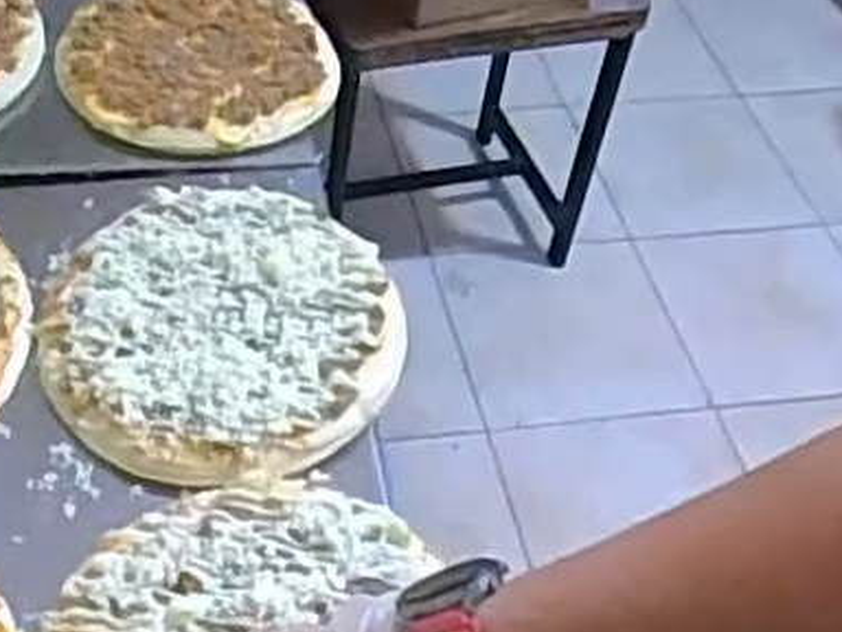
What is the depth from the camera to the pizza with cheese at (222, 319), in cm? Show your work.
Edges: (35, 335), (408, 338)
Real span parallel to the image plane ≈ 21.6 cm
Span in pixels = sqrt((408 - 35)^2 + (338 - 335)^2) = 373 px
Focal length ≈ 1260 px
Distance = focal length * real span / span in pixels = 1260 * 21.6 / 373 = 73.0 cm
